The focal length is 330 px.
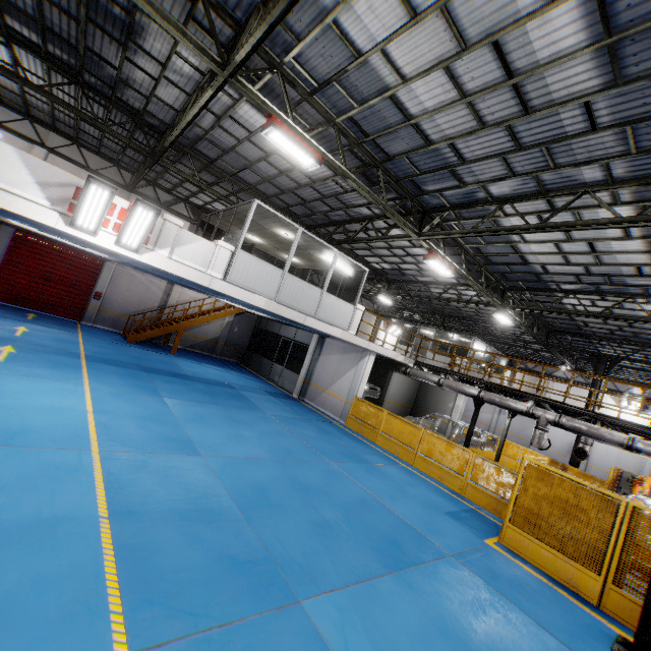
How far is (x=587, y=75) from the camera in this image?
5.71 meters

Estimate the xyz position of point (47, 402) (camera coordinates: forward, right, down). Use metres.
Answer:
(7.29, -6.23, 1.72)

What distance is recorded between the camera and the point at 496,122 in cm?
727

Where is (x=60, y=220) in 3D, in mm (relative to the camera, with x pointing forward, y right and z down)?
(8086, -6582, -2615)

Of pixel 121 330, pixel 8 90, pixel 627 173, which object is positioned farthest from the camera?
pixel 121 330

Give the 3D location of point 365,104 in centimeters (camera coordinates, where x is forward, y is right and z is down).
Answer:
(795, 98, -540)

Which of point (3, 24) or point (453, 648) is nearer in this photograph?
point (453, 648)

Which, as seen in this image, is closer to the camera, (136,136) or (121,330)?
(136,136)

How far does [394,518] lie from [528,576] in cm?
295

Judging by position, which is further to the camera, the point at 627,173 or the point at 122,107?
the point at 122,107

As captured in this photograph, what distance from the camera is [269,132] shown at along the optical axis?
7984mm

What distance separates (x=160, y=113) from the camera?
1167 cm

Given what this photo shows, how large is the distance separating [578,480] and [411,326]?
18.9 meters

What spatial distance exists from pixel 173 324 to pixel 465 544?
17.4 m

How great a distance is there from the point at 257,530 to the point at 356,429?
10224 millimetres

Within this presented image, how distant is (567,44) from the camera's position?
17.6ft

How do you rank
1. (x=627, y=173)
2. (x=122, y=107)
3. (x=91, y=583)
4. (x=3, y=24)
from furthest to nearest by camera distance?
1. (x=122, y=107)
2. (x=3, y=24)
3. (x=627, y=173)
4. (x=91, y=583)

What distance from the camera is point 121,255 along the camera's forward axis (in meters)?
9.89

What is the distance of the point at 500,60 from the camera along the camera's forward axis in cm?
588

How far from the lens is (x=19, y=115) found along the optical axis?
15766 mm

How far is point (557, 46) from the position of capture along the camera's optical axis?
543 centimetres

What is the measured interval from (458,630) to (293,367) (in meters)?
21.9

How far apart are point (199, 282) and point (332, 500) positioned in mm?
7394
